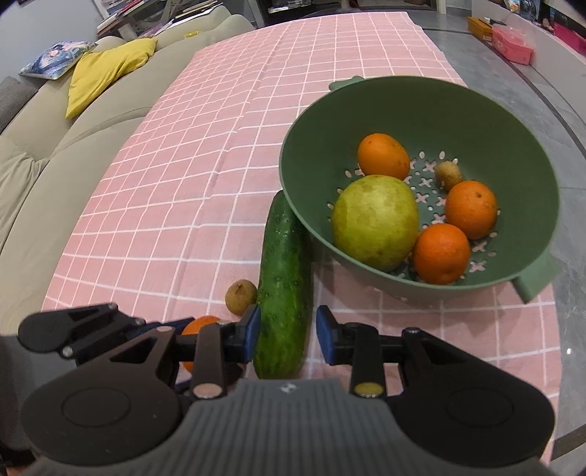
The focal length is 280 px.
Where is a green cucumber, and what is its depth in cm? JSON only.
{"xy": [285, 291], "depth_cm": 18.2}
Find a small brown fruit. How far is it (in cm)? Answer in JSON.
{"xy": [241, 294], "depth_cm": 20.2}
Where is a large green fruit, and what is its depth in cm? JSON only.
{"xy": [375, 217], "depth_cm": 16.2}
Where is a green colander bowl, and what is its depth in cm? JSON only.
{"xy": [440, 121], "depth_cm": 21.0}
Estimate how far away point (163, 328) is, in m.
0.089
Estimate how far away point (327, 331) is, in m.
0.105
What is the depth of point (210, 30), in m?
0.948
